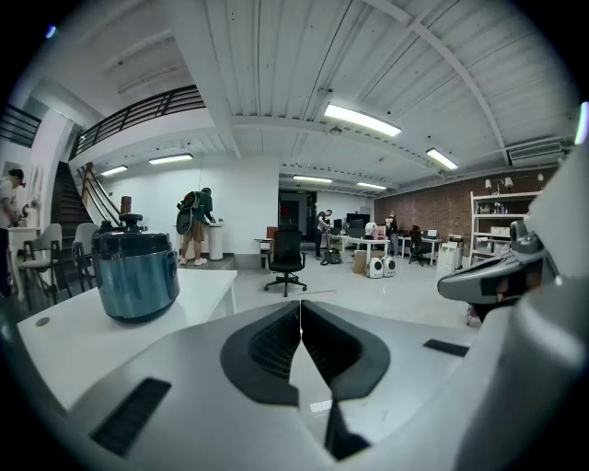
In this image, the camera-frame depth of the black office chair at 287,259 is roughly 2.4 meters.
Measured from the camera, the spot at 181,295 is 0.4 meters away.
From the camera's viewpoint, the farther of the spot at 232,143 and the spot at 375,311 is the spot at 232,143.
